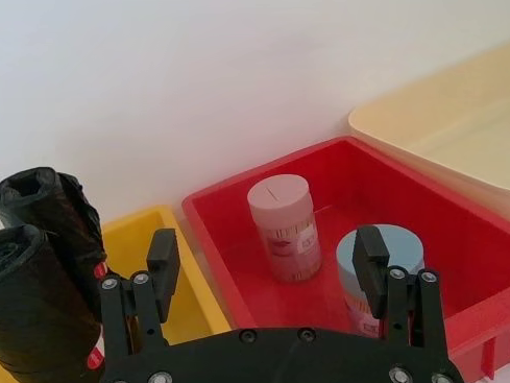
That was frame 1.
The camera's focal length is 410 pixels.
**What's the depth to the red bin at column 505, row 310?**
21 cm

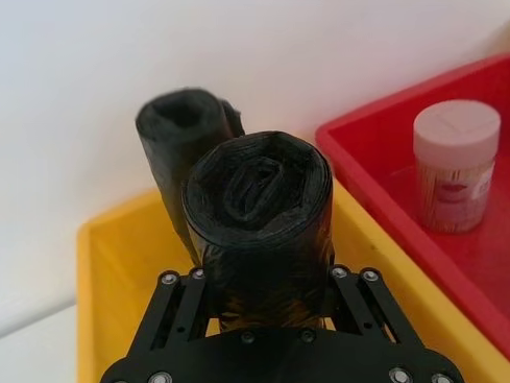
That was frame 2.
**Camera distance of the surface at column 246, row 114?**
32 cm

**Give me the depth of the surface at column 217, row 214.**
12 cm

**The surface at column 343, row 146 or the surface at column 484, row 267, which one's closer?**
The surface at column 484, row 267

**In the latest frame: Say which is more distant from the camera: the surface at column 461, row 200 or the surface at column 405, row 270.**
The surface at column 461, row 200

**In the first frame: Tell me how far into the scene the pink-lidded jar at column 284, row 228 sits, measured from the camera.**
32 cm

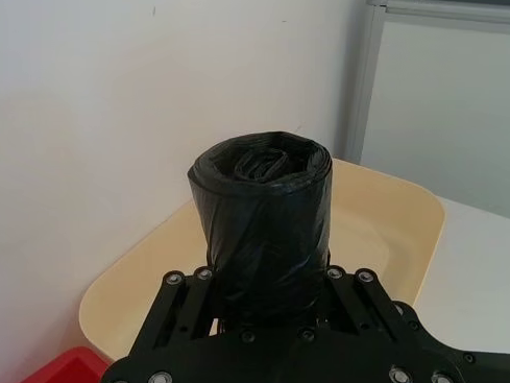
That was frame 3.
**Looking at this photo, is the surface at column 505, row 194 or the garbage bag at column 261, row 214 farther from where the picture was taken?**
The surface at column 505, row 194

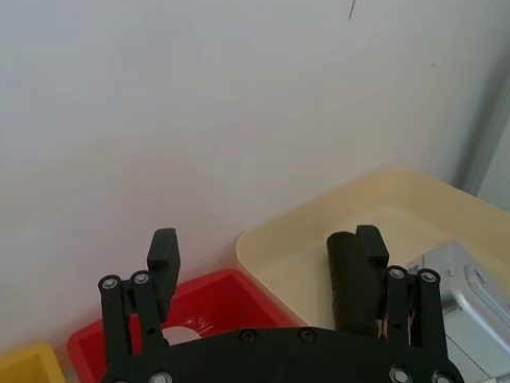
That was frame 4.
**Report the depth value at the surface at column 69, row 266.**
35 cm

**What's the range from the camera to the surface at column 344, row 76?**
49 cm

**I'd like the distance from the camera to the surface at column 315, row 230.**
61 cm

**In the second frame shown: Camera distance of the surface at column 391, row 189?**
35 cm

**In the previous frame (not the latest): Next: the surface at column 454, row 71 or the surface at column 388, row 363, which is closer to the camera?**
The surface at column 388, row 363

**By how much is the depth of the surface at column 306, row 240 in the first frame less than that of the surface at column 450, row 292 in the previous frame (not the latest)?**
14 cm

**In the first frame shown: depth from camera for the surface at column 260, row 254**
40 cm

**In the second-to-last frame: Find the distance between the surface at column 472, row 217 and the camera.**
60 cm

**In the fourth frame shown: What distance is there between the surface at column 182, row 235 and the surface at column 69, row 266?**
12 cm

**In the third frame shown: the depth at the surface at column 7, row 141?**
27 cm

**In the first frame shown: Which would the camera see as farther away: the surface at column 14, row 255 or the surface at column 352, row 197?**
The surface at column 352, row 197

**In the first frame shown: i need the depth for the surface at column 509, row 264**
25 cm

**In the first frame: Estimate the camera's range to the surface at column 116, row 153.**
37 cm

